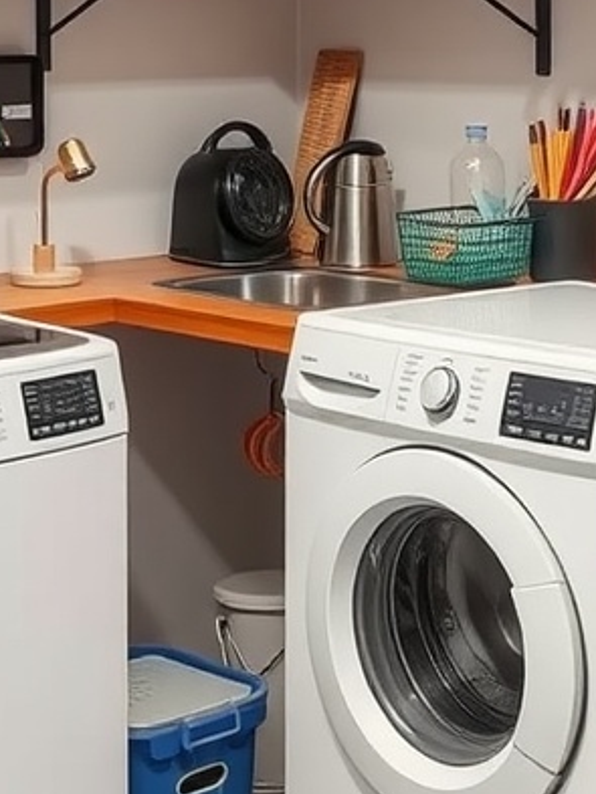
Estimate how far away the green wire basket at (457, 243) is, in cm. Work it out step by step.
Endpoints: (398, 246), (531, 246)
Actual size ≈ 24.4 cm
Size in the image = 531 - 398 = 133 px
Focal length ≈ 2060 px
Depth = focal length · actual size / size in the image = 2060 · 24.4 / 133 = 377.9 cm
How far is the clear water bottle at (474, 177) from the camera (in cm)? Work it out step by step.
Endpoints: (482, 123), (482, 217)
Actual size ≈ 18.4 cm
Size in the image = 217 - 123 = 94 px
Depth = focal length · actual size / size in the image = 2060 · 18.4 / 94 = 403.2 cm
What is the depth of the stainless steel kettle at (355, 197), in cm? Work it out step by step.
Endpoints: (350, 139), (350, 272)
Actual size ≈ 27.0 cm
Size in the image = 272 - 139 = 133 px
Depth = focal length · actual size / size in the image = 2060 · 27.0 / 133 = 418.2 cm
